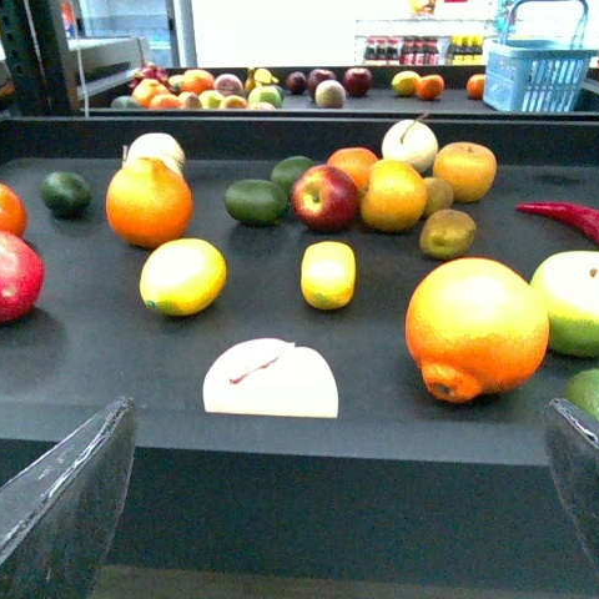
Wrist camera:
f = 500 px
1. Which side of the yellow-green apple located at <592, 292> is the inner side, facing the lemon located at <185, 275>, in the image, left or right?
left
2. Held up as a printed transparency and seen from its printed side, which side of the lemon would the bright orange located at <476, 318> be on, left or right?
right
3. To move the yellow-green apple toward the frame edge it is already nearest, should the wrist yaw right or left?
left
